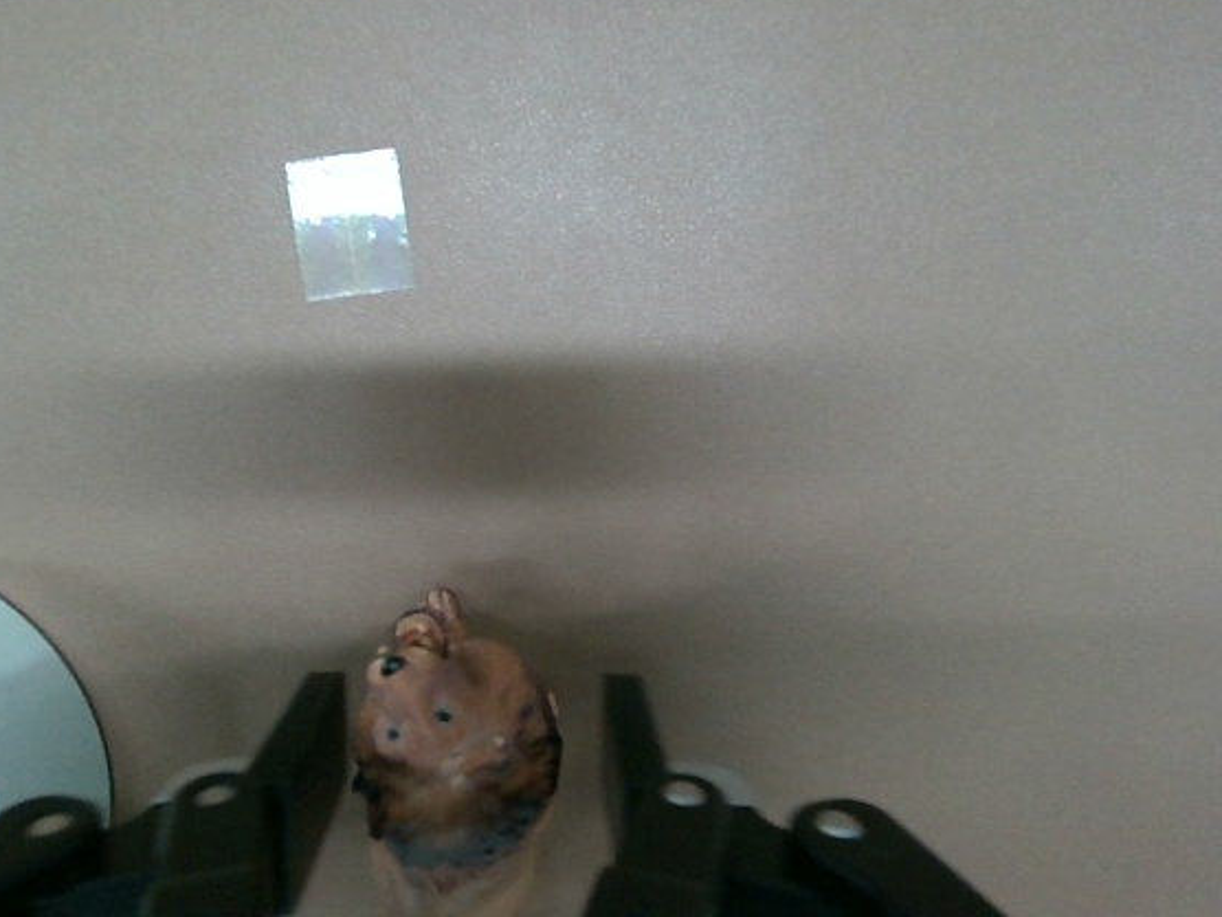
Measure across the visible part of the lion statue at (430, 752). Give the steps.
Real span ≈ 3.2 cm
Edges: (352, 752), (561, 752)
Span in the image = 561 - 352 = 209 px
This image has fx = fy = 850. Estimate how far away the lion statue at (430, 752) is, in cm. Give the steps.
Depth = focal length × real span / span in the image = 850 × 3.2 / 209 = 13.0 cm
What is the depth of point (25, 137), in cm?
17.7
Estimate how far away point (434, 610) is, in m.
0.147
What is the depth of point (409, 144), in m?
0.178
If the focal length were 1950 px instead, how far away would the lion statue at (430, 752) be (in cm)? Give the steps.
Depth = focal length × real span / span in the image = 1950 × 3.2 / 209 = 29.9 cm
